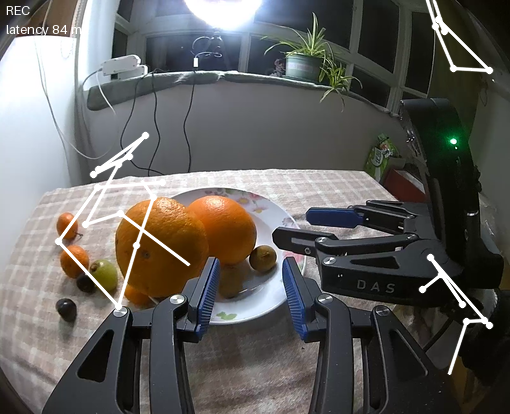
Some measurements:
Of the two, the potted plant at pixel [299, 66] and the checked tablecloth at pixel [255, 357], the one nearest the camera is the checked tablecloth.
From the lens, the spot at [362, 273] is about eight centimetres away.
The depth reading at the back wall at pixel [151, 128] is forty-eight centimetres.
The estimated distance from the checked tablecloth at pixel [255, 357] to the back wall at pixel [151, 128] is fifty-nine centimetres.
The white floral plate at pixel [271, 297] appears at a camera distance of fifteen centimetres.
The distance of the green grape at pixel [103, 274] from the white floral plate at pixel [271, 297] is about sixteen centimetres.
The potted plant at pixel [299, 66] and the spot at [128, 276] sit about seventy-five centimetres from each other.
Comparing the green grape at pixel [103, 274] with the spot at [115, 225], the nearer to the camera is the green grape at pixel [103, 274].
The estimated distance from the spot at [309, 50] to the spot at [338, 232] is sixty-four centimetres.
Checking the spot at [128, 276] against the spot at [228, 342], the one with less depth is the spot at [128, 276].
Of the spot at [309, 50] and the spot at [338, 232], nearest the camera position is the spot at [338, 232].
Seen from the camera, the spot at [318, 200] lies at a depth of thirty-two centimetres.
